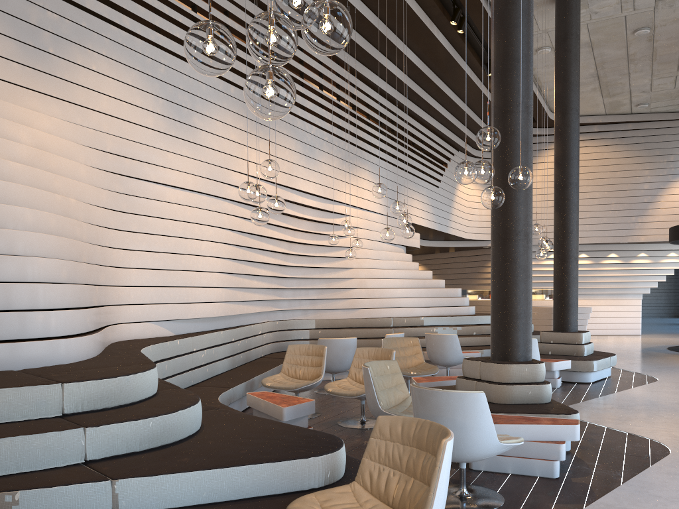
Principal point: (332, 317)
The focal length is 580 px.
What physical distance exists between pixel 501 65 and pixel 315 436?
3.95 meters

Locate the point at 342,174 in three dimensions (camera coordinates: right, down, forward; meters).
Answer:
(0.16, -2.40, 9.80)

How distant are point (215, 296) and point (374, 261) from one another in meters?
4.40

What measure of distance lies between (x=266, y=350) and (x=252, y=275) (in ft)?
4.50

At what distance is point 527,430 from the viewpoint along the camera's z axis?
14.2ft

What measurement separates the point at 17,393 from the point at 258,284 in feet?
18.4

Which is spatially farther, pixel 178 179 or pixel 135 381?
pixel 178 179

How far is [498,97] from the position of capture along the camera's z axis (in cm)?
535

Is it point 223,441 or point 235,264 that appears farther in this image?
point 235,264

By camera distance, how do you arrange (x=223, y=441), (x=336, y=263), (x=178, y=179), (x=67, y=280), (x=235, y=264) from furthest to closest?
1. (x=336, y=263)
2. (x=235, y=264)
3. (x=178, y=179)
4. (x=67, y=280)
5. (x=223, y=441)

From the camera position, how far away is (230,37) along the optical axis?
187 centimetres

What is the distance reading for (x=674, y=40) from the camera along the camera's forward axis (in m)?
11.2

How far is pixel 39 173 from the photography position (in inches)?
178

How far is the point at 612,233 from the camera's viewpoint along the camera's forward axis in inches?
643

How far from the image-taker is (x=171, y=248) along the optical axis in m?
6.27

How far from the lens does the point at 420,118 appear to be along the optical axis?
42.8 ft

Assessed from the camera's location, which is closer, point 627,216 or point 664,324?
point 627,216

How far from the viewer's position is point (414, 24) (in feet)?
31.5

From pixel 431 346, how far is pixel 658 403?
9.71 ft

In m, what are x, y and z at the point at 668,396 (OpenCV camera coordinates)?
(4.26, 1.00, 7.43)

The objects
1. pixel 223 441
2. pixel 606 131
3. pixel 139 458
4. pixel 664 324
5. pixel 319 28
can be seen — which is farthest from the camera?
pixel 664 324

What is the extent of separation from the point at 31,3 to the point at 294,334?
626 centimetres

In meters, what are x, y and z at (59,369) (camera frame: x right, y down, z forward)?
(-1.63, 0.31, 3.48)
